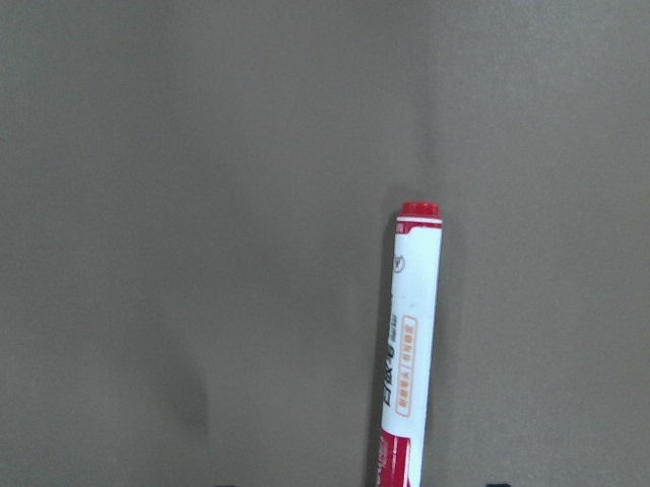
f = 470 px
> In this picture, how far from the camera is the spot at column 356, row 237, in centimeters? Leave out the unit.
17.5
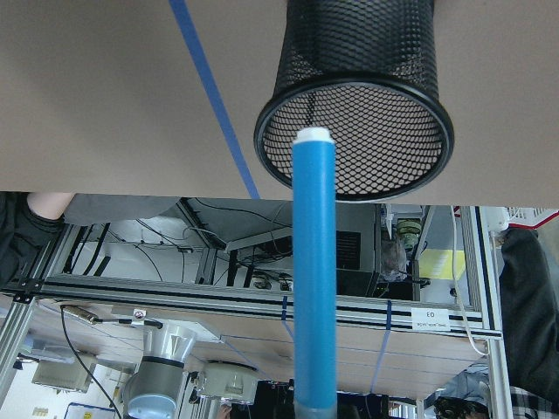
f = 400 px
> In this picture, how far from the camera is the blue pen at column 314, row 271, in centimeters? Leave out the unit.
12.4
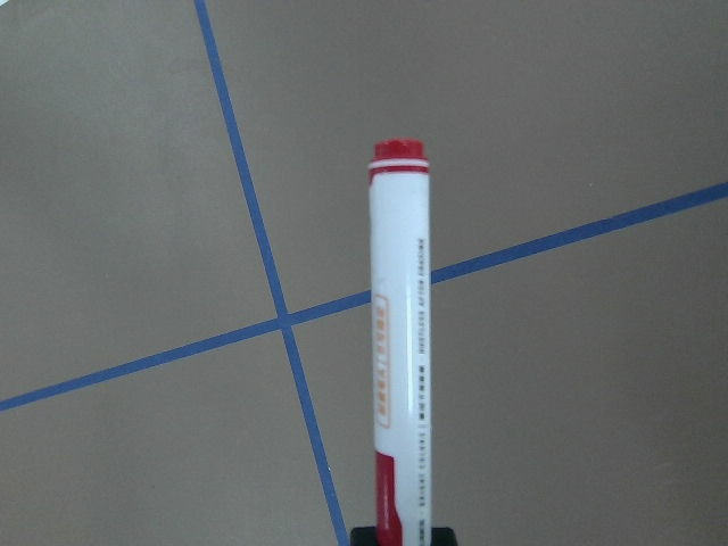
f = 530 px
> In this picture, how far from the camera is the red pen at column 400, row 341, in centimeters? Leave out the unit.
12.4
